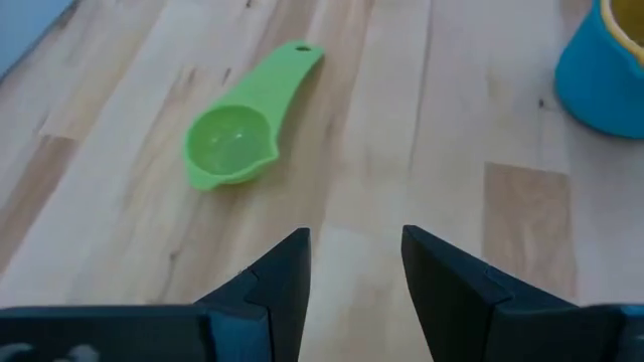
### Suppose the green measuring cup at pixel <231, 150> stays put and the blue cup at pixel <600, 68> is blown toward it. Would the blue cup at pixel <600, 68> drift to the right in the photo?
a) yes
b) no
b)

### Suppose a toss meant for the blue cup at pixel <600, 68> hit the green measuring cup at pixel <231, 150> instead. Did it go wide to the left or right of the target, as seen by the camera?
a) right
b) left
b)

